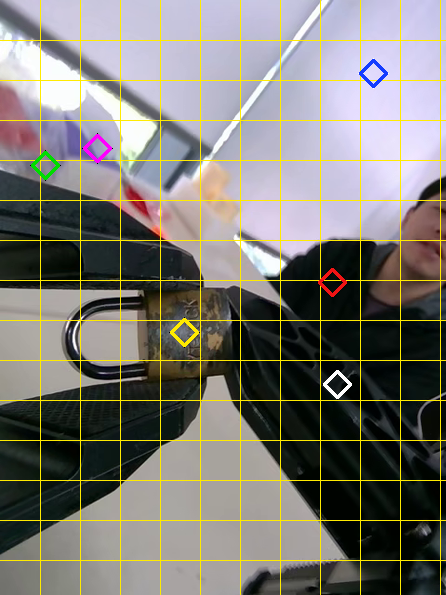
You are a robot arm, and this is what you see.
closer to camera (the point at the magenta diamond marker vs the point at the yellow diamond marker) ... The point at the yellow diamond marker.
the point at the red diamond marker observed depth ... 85.3 cm.
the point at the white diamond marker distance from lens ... 9.1 cm.
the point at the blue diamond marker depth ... 97.3 cm.
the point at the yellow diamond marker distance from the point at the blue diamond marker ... 114.9 cm.
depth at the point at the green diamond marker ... 32.8 cm.
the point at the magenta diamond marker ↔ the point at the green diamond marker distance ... 6.5 cm.
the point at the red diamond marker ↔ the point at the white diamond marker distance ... 79.7 cm.
